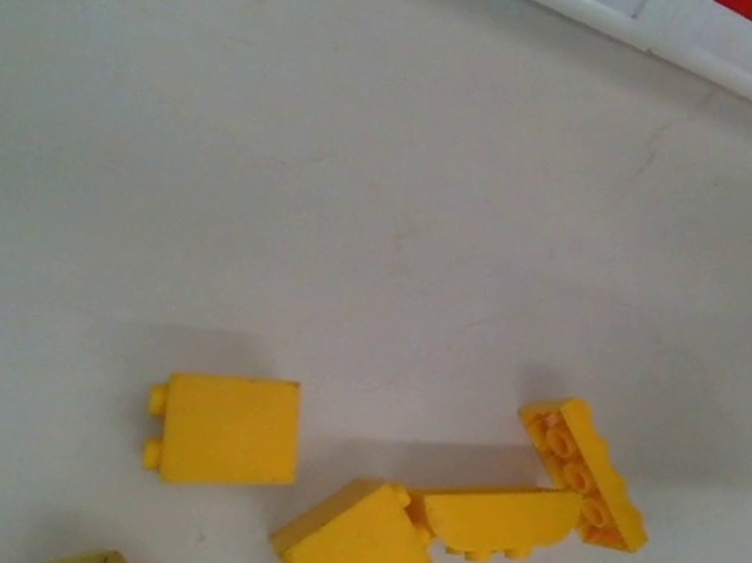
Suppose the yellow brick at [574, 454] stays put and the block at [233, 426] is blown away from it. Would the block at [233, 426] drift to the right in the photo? No
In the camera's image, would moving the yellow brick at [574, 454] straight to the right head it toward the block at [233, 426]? No
